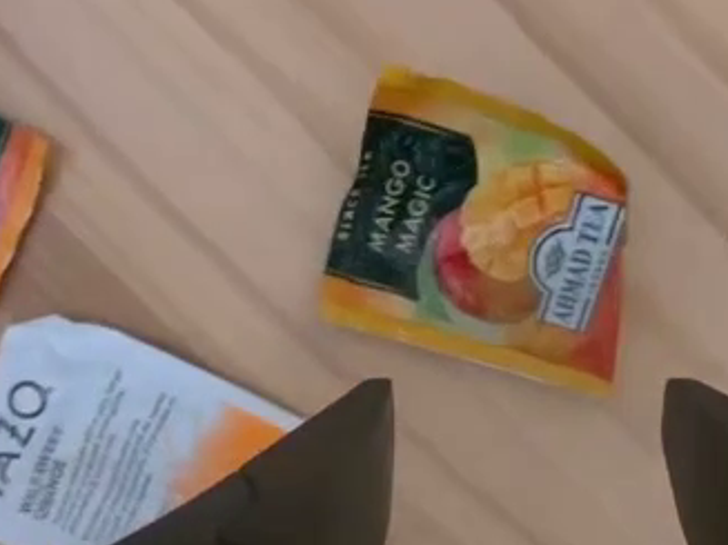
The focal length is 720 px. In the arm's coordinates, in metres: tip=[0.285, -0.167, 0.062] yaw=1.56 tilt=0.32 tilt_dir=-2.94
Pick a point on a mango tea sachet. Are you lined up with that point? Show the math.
Mango tea sachet: pixel (479, 232)
Where the gripper would land: (529, 355)
Gap right in the image ≈ -0.012 m
Gap up in the image ≈ 0.029 m
Image right, in the arm's axes = (cos(yaw), sin(yaw)) = (cos(1.56), sin(1.56)) = (0.011, 1.000)
Image up, in the arm's axes = (-sin(yaw), cos(yaw)) = (-1.000, 0.011)
Move = gap right × image right + gap up × image up = -0.012 × (0.011, 1.000) + 0.029 × (-1.000, 0.011) = (-0.029, -0.012) m
Goal = tip + move = (0.285, -0.167) + (-0.029, -0.012) = (0.256, -0.179) m
Distance to move = √((-0.029)² + (-0.012)²) = 0.031 m
Lined up (within 0.02 m)? 0.031 ≥ 0.02, so no
